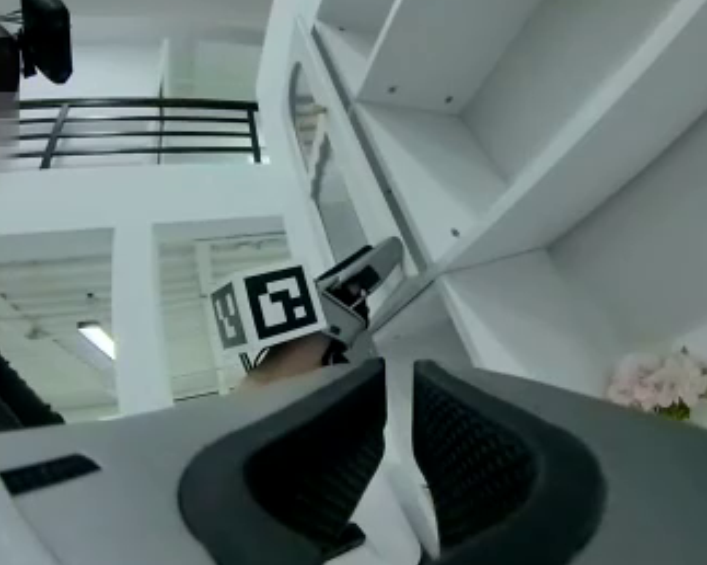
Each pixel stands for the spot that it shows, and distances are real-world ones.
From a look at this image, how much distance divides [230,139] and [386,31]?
249.8 cm

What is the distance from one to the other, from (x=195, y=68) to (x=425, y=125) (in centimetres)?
431.5

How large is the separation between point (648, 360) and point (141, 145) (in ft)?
9.982

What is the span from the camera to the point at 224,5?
3.080 meters

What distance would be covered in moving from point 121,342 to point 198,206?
2.934 feet

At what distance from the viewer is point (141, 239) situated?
176.5cm

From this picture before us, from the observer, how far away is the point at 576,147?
8.11 inches

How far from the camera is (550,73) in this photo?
1.298 ft

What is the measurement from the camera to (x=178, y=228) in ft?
6.328

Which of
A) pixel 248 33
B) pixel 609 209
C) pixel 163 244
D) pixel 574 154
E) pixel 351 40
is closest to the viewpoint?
pixel 574 154

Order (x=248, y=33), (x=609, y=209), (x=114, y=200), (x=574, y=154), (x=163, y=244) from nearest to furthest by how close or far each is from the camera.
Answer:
(x=574, y=154)
(x=609, y=209)
(x=114, y=200)
(x=163, y=244)
(x=248, y=33)

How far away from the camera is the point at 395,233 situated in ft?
1.343

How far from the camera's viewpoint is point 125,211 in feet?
5.858

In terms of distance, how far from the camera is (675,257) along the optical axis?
1.043 ft

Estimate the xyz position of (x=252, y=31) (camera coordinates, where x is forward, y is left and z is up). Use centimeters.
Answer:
(316.8, 131.8, 290.2)

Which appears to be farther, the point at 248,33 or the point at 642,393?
the point at 248,33

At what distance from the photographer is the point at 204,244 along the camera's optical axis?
2.342 m

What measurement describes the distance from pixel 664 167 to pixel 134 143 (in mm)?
3033

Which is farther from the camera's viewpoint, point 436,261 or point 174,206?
point 174,206

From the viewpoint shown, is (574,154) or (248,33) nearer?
(574,154)

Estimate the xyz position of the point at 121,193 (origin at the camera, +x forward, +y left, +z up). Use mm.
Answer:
(1808, 1447, 468)

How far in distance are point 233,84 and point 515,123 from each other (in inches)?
173.58

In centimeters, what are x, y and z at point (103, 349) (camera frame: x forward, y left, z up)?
(320.1, 260.4, -81.5)
